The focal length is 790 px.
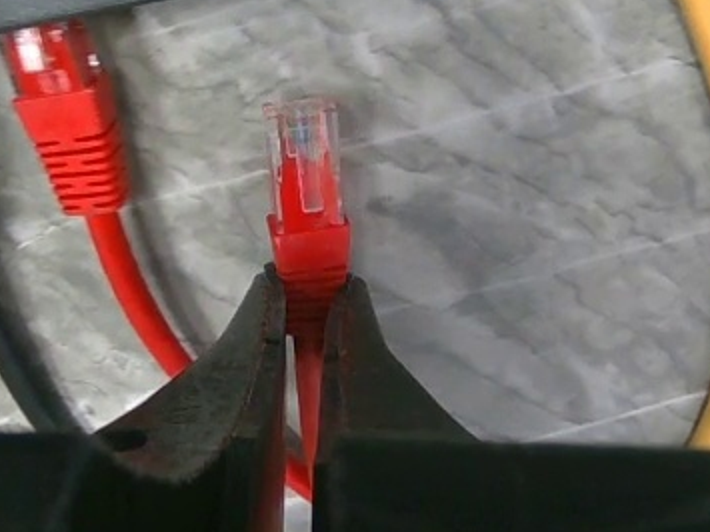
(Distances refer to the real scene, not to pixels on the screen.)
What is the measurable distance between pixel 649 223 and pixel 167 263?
0.091 metres

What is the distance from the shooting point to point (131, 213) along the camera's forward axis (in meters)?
0.145

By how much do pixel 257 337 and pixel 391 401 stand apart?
28 mm

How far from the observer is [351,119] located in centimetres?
13.6

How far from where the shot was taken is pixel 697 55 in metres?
0.131

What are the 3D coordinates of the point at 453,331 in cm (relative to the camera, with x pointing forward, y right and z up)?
(15.9, 1.9, -1.3)

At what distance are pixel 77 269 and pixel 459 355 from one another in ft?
0.253

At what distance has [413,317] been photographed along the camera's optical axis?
0.516ft

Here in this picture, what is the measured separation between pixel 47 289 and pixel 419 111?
0.080 metres

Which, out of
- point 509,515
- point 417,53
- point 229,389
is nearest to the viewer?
point 509,515

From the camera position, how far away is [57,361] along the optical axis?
161 millimetres

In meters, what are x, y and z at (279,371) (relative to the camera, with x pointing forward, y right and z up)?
(0.101, -0.010, -0.013)

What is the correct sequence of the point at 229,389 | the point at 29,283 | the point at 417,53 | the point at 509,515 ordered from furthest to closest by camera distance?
the point at 29,283
the point at 417,53
the point at 229,389
the point at 509,515

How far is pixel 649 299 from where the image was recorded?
15.6cm

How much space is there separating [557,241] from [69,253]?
92mm

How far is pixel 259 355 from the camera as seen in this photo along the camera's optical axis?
103mm

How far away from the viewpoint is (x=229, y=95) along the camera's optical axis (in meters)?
0.134

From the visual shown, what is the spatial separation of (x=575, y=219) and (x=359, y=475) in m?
0.121

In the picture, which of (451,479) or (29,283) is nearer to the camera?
(451,479)

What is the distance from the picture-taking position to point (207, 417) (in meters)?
0.083

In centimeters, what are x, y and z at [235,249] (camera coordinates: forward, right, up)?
(14.9, -2.3, 0.3)

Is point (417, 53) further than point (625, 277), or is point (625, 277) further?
point (625, 277)

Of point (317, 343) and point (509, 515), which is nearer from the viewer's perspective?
point (509, 515)
